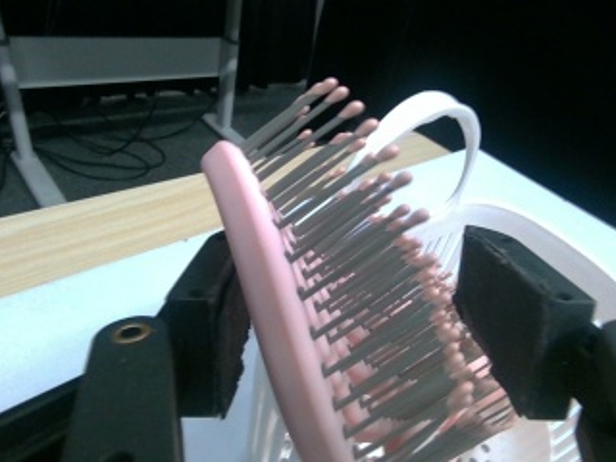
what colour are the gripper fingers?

Black

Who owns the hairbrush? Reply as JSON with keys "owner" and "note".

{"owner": null, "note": "can't tell who owns it from the photo"}

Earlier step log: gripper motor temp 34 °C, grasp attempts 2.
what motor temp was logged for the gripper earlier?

The gripper motor temp was logged as 34 °C.

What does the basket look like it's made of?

It looks like it's made of plastic.

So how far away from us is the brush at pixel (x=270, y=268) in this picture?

Its depth is about 0.075 m.

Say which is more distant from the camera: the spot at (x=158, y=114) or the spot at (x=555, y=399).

Farther: the spot at (x=158, y=114)

